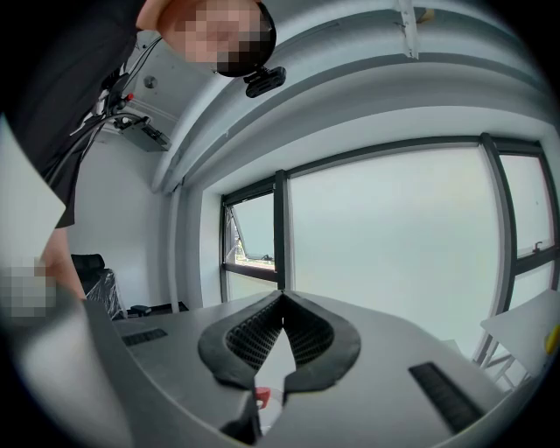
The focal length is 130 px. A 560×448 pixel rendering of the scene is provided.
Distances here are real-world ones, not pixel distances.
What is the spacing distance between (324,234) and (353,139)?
25.00 inches

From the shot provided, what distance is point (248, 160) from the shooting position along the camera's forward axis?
90.2 cm

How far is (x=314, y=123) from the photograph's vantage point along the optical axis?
621 millimetres

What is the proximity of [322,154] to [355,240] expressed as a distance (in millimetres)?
611

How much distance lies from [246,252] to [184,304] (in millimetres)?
1360

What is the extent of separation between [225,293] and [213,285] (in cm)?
16.8

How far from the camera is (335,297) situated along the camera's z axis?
2.619ft

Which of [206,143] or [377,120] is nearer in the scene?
[377,120]

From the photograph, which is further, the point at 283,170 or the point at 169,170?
the point at 169,170

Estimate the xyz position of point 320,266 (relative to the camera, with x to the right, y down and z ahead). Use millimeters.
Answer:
(263, 299, 880)

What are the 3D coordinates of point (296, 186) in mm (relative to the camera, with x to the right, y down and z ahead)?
(107, -296, 1037)

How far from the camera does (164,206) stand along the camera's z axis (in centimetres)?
166.0

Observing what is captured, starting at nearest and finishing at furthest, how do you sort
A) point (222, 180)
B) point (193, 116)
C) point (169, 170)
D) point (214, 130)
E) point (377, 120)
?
point (377, 120), point (193, 116), point (214, 130), point (222, 180), point (169, 170)

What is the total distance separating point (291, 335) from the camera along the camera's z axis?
3.47 inches

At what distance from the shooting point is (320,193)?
3.018 ft

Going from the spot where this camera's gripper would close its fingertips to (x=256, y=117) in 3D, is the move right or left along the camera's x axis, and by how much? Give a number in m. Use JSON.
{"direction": "left", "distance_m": 0.169}

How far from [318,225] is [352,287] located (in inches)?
18.61

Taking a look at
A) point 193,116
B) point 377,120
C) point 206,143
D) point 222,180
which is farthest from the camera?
point 222,180

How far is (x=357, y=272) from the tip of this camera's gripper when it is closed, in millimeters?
833

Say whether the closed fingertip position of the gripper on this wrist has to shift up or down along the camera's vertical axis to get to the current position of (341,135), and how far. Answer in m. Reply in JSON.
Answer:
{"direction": "up", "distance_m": 0.549}

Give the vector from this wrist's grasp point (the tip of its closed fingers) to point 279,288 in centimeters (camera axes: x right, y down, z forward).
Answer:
(-1.9, 44.2, 84.4)

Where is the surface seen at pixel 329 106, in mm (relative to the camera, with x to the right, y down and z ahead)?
(260, -656, 572)

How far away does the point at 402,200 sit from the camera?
0.623m

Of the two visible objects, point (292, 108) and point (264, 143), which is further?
point (264, 143)

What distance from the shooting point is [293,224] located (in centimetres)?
102.5

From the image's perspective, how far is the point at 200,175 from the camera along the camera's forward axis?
141.3 cm

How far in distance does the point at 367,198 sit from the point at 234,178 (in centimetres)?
105.9
